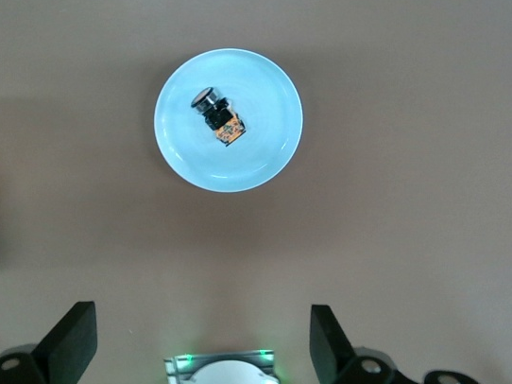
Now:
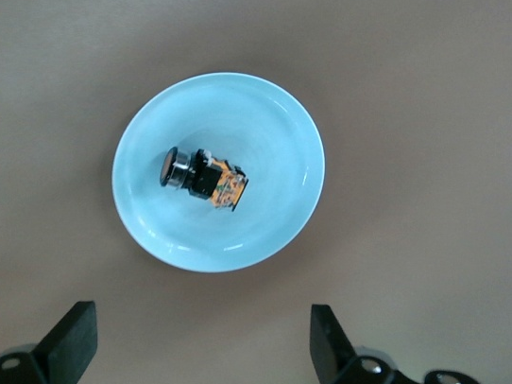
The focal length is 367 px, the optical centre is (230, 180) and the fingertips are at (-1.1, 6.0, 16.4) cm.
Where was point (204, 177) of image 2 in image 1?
[220, 114]
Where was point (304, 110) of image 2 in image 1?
[300, 103]
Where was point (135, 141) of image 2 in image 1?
[188, 71]
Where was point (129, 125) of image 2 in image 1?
[191, 59]
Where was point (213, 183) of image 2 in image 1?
[223, 121]
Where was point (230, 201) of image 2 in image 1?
[227, 139]
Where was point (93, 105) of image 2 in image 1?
[175, 35]
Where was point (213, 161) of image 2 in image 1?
[230, 107]
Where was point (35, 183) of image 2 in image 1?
[112, 63]
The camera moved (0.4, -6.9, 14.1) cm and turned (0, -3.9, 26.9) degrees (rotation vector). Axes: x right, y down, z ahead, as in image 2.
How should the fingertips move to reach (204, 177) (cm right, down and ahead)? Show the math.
In image 1: (220, 114)
Lens distortion: small
Without the rotation = (220, 114) rotated by (0, 3.9, -26.9) degrees = (215, 120)
Shift in y = 120 - 177 = -57 px
Pixels from centre = 120 - 180 = -60 px
Depth = (focal length · move down - pixels from centre · move ahead) / shift = (367 · (-6.9) - (-60) · 14.1) / (-57) = (-2532.3 - (-846)) / (-57) = -1686.3 / (-57) = 29.6 cm
Right of the camera = (x - centre x) · depth / focal length = (204 - 230) · 29.6 / 367 = -2.1 cm
Down from the camera = (y - centre y) · depth / focal length = (177 - 180) · 29.6 / 367 = -0.2 cm
Offset = (right, down, depth) - fingertips = (-2.1, -0.2, 29.6) - (-1.1, 6.0, 16.4) = (-1.0, -6.2, 13.2) cm
Would closing now pinch that exact spot? no
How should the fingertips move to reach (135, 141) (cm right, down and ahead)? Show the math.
In image 1: (188, 71)
Lens distortion: small
Without the rotation = (188, 71) rotated by (0, 3.9, -26.9) degrees = (168, 97)
Shift in y = 97 - 141 = -44 px
Pixels from centre = 97 - 180 = -83 px
Depth = (focal length · move down - pixels from centre · move ahead) / shift = (367 · (-6.9) - (-83) · 14.1) / (-44) = (-2532.3 - (-1170.3)) / (-44) = -1362 / (-44) = 31.0 cm
Right of the camera = (x - centre x) · depth / focal length = (135 - 230) · 31.0 / 367 = -8.0 cm
Down from the camera = (y - centre y) · depth / focal length = (141 - 180) · 31.0 / 367 = -3.3 cm
Offset = (right, down, depth) - fingertips = (-8.0, -3.3, 31.0) - (-1.1, 6.0, 16.4) = (-6.9, -9.3, 14.6) cm
Would closing now pinch that exact spot? no
